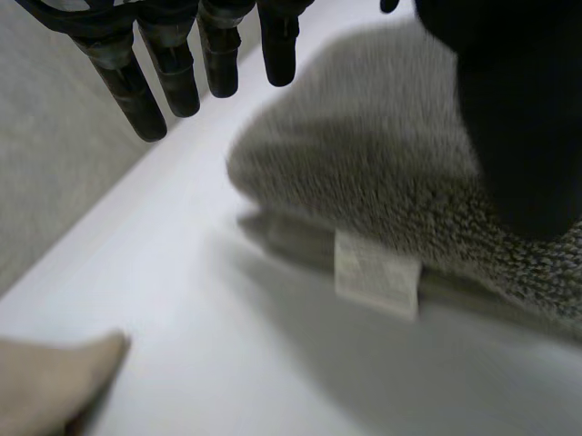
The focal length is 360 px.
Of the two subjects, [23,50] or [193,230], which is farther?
[23,50]

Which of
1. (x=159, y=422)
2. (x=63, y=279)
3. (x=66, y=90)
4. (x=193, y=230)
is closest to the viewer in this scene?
(x=159, y=422)

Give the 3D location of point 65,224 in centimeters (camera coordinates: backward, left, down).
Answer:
(-55.6, 35.5, 0.6)

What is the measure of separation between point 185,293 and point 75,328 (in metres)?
0.14

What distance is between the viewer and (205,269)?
27.5cm

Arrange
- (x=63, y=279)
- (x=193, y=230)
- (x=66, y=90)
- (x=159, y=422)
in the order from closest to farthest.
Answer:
(x=159, y=422) < (x=193, y=230) < (x=63, y=279) < (x=66, y=90)

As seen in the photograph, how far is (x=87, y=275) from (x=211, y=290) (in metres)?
0.21

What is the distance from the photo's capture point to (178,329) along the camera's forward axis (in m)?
0.24

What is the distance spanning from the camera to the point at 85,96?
0.54 m

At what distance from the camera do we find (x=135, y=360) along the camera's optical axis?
24.5 cm

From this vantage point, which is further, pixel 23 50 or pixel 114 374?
pixel 23 50

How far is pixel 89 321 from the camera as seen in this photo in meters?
0.32

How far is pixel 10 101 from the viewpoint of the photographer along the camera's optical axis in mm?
486

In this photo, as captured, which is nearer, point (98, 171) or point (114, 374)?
point (114, 374)

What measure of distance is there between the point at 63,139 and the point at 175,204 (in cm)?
27.8

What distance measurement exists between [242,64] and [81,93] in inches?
11.02

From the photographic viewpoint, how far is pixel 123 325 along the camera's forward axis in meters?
0.28

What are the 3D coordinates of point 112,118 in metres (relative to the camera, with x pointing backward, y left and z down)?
(-0.563, 0.285, -0.163)

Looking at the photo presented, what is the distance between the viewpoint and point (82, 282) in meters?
0.38

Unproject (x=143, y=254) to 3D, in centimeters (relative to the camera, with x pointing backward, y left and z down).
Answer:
(-34.5, 14.4, 3.3)

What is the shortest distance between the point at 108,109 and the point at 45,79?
8.6 cm

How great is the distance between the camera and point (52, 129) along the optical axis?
20.47 inches

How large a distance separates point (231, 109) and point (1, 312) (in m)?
0.43
